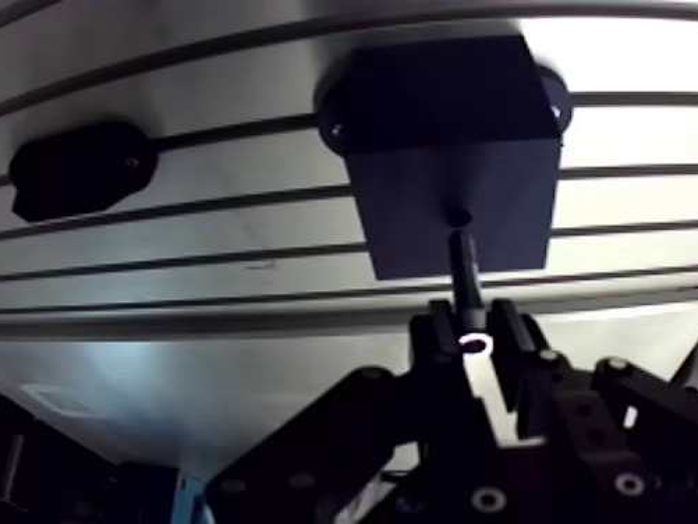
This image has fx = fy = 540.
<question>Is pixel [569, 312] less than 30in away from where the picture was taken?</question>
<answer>Yes</answer>
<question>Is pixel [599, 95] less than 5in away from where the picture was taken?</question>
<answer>No</answer>
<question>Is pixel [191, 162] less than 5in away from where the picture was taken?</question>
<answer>No</answer>
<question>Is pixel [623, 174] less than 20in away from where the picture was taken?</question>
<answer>Yes</answer>
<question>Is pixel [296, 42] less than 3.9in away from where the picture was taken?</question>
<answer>No</answer>
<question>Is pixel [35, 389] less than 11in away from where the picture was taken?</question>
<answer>No</answer>
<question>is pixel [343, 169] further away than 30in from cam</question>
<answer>No</answer>
